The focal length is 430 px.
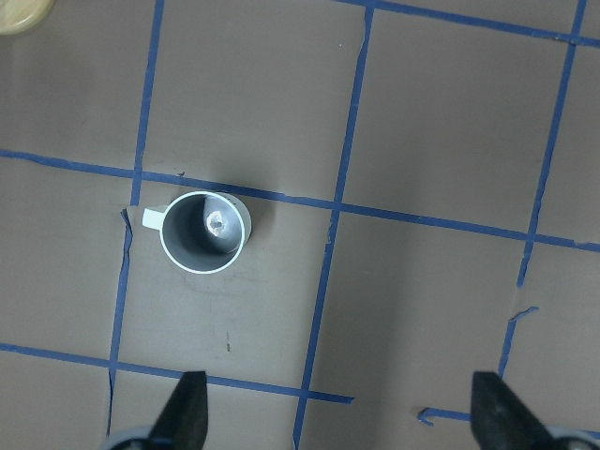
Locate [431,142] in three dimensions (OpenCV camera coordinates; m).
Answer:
(0.152, -0.097, 0.515)

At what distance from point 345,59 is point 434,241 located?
241 mm

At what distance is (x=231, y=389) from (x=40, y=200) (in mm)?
325

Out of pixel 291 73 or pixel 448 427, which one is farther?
pixel 448 427

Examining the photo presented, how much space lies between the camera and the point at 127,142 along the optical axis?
0.511 meters

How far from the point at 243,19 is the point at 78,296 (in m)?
0.385

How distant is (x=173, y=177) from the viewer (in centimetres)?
51.6

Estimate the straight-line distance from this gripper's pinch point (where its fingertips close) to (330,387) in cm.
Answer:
41.1

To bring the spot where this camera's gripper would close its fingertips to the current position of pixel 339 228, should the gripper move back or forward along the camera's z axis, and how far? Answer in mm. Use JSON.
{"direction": "forward", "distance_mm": 364}

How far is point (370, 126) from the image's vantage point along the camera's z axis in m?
0.512

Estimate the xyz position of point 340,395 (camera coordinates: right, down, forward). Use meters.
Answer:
(0.046, 0.215, 0.545)

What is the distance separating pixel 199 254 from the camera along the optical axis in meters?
0.500

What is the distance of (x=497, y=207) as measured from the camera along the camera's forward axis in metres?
0.524

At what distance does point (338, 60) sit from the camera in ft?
1.655

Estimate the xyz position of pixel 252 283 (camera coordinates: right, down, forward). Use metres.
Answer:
(-0.063, 0.073, 0.530)

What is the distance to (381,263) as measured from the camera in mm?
529

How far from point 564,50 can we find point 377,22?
0.732 feet

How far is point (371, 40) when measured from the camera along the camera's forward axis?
503mm

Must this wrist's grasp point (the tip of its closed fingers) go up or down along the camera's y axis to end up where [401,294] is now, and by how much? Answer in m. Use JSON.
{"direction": "down", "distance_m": 0.028}

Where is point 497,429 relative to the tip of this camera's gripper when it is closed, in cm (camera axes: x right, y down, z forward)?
(4.5, 0.2, -3.4)

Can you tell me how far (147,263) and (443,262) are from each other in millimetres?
361

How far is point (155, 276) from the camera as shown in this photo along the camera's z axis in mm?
528

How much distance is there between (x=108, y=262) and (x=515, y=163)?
50.4 cm

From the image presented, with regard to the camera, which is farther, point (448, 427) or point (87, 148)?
point (448, 427)
